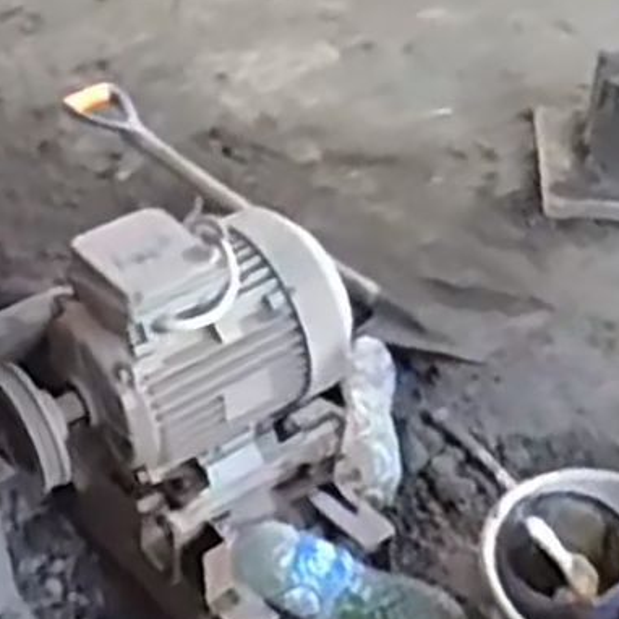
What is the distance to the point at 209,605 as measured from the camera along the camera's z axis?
1.298m

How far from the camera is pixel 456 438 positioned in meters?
1.670

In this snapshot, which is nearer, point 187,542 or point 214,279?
point 214,279

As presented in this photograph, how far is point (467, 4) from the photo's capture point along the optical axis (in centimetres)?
235.9

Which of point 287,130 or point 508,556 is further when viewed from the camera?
point 287,130

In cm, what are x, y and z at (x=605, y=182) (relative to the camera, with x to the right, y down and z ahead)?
(48.2, -20.8, 198.2)

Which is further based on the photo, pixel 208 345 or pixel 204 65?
pixel 204 65

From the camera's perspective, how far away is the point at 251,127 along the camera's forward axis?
6.861ft

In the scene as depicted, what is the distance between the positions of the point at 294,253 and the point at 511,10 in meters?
1.248

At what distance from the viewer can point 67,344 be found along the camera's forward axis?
1.258 m

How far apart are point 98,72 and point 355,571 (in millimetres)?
1253

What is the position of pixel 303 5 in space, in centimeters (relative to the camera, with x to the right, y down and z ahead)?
(-1.2, -61.6, 245.5)

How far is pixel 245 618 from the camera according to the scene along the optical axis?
1.323 m

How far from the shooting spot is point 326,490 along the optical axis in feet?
4.688

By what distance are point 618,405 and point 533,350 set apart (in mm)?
145

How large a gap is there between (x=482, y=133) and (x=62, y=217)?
83.8 cm

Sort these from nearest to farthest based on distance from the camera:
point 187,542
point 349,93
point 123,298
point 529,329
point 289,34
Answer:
1. point 123,298
2. point 187,542
3. point 529,329
4. point 349,93
5. point 289,34

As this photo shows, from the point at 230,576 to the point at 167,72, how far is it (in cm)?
120.6

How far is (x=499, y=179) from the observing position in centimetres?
203.0

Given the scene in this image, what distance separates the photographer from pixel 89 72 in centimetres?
227.9

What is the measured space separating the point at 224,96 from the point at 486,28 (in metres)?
0.531

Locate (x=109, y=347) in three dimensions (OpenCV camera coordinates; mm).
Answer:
(-197, 37, 1209)

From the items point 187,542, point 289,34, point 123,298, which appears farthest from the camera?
point 289,34
